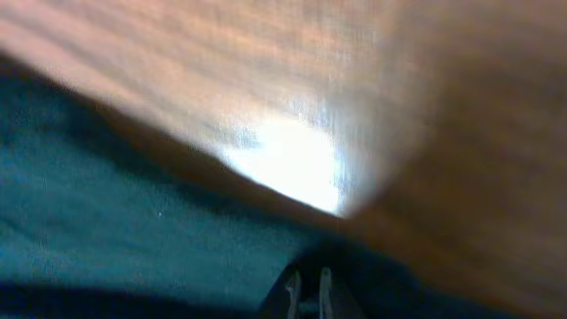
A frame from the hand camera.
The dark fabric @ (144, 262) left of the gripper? Yes
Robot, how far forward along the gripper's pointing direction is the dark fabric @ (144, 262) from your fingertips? 0.020 metres
